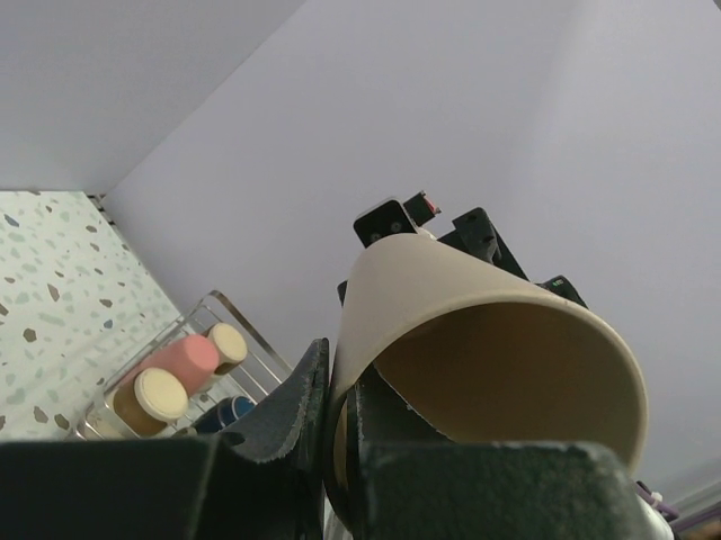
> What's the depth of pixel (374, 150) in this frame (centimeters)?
approximately 72.3cm
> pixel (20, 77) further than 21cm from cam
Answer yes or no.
yes
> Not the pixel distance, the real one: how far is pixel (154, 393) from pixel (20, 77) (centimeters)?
approximately 37.6cm
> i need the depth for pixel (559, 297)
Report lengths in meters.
approximately 0.099m
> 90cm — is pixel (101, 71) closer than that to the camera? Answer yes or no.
yes
